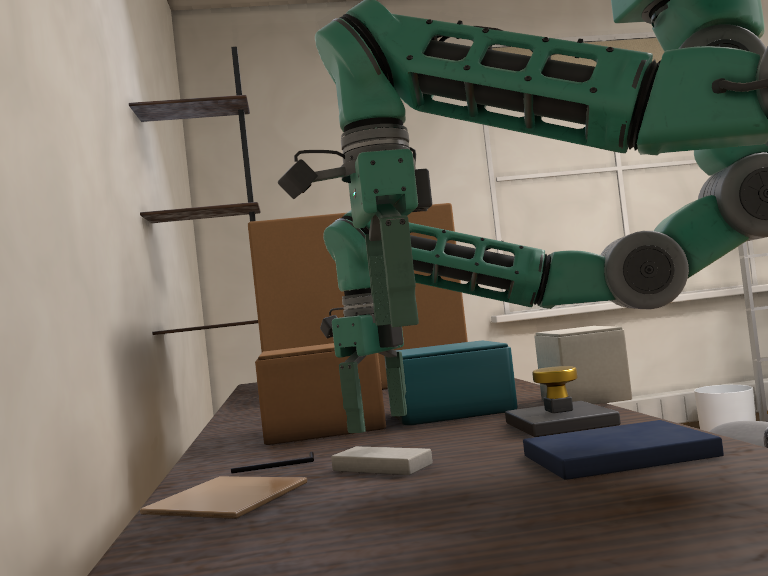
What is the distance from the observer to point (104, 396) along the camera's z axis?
166.6cm

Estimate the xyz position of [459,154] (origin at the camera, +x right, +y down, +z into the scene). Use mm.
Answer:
(421, -744, 3882)

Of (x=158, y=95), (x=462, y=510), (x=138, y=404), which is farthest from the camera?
(x=158, y=95)

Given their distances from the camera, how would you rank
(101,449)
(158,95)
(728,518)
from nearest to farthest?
1. (728,518)
2. (101,449)
3. (158,95)

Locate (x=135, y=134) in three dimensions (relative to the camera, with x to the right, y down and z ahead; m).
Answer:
(-0.852, -0.526, 2.387)

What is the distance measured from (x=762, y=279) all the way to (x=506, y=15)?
2.144m

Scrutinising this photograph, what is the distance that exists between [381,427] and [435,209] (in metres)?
0.794

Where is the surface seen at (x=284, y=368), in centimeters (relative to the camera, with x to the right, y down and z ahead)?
(-17.6, 14.3, 123.4)

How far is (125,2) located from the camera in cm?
246.4

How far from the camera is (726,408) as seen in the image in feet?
11.572

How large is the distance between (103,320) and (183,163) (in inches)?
77.87

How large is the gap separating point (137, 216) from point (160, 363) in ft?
1.666

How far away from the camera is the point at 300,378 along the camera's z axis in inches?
48.68

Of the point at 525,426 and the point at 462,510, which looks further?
the point at 525,426

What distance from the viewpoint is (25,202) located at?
1287 millimetres

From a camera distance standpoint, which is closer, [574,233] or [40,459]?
[40,459]

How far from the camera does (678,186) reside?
4045 millimetres

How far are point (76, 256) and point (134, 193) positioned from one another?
0.750 metres

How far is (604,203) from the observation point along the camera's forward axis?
156.75 inches

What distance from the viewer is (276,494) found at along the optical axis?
2.809ft

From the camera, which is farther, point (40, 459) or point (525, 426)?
point (40, 459)

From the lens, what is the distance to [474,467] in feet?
2.961

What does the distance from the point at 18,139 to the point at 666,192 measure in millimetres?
3602
